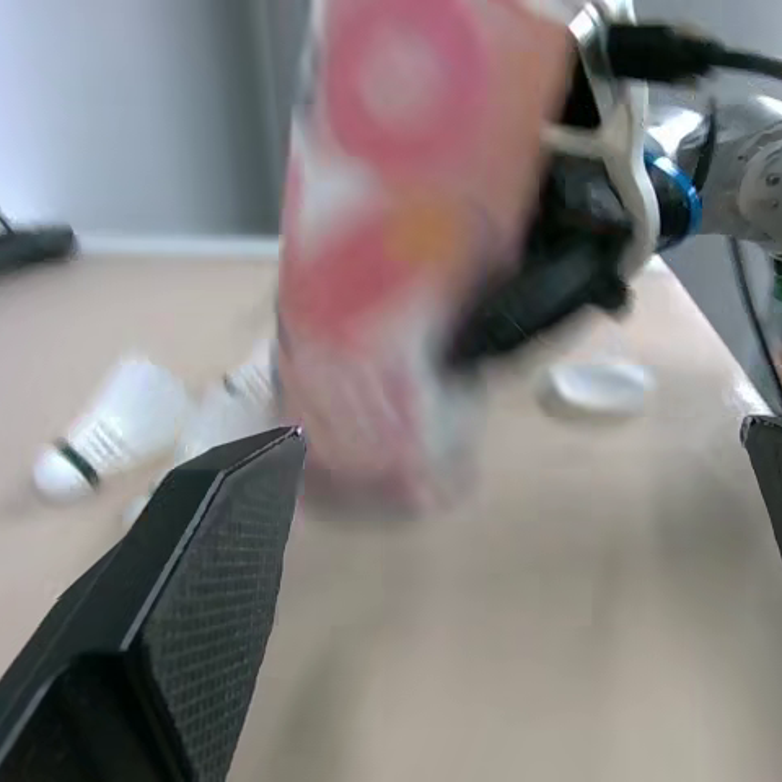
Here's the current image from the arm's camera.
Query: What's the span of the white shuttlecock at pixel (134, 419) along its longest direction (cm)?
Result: The overall length of the white shuttlecock at pixel (134, 419) works out to 8.8 cm.
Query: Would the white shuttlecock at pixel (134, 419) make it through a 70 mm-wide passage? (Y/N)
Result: Y
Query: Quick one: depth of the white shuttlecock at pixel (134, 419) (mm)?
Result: Along the camera's viewing axis, the white shuttlecock at pixel (134, 419) is 348 mm out.
